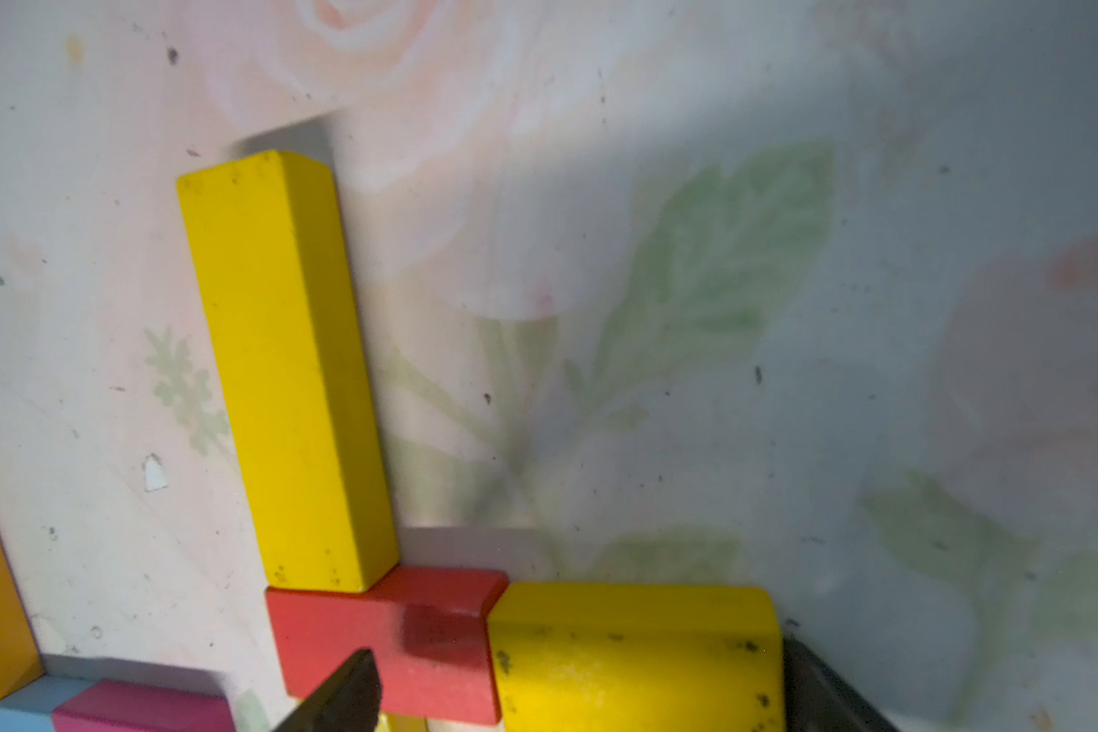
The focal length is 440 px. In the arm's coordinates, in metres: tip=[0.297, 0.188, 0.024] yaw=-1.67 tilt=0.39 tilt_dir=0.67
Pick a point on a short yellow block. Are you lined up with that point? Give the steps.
Short yellow block: at (639, 677)
Going straight down, the gripper lands at: (564, 659)
Error right in the picture: about 0.016 m
Error up in the picture: about 0.002 m
Picture right, in the arm's axes = (cos(yaw), sin(yaw)) = (cos(-1.67), sin(-1.67)) = (-0.099, -0.995)
Picture up, in the arm's axes = (-sin(yaw), cos(yaw)) = (0.995, -0.099)
Move = error right * picture right + error up * picture up = 0.016 * (-0.099, -0.995) + 0.002 * (0.995, -0.099) = (0.000, -0.016) m
Target = tip + move = (0.297, 0.188) + (0.000, -0.016) = (0.297, 0.172) m
Distance to move = sqrt(0.000^2 + (-0.016)^2) = 0.016 m
Lined up (within 0.02 m)? 0.016 < 0.02, so yes
